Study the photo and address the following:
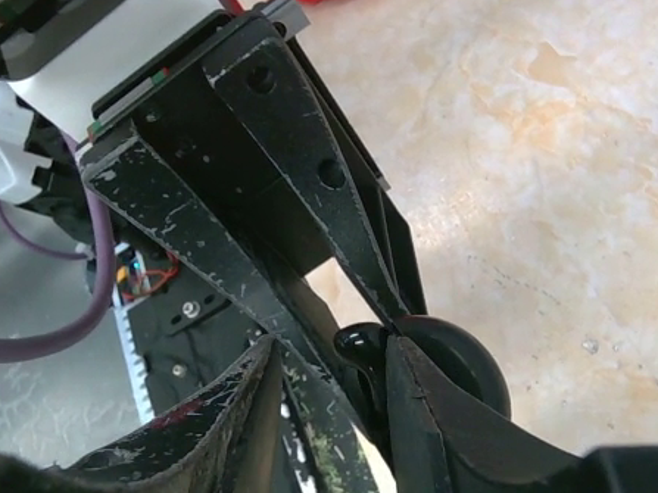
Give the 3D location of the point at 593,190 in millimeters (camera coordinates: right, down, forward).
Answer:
(174, -37, 372)

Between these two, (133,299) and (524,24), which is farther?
(133,299)

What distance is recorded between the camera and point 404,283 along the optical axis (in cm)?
19.8

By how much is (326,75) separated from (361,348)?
37.8cm

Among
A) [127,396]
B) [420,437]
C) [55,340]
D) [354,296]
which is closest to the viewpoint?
[420,437]

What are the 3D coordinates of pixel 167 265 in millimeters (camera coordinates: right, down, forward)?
(-137, 17, 497)

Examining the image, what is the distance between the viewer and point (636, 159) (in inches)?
14.39

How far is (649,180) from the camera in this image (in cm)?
35.8

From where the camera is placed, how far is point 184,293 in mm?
483

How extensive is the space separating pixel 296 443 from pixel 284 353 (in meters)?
0.071

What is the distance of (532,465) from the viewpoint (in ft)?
0.221

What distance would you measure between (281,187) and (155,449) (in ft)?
0.425

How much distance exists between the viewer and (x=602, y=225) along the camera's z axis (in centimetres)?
36.3

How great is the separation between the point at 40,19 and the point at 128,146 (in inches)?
1.38

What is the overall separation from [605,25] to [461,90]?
10.8cm

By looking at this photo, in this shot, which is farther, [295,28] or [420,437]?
[295,28]

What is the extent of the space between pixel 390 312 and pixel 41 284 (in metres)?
0.503

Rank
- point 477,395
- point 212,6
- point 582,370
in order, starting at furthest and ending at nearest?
point 582,370 → point 212,6 → point 477,395

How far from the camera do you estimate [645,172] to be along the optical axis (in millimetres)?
361

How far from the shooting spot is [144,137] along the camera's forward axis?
0.545ft

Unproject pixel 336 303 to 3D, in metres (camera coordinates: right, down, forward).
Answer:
(0.006, 0.043, 0.431)

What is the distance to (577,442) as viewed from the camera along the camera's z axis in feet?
1.090

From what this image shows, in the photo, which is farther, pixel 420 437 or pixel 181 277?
pixel 181 277
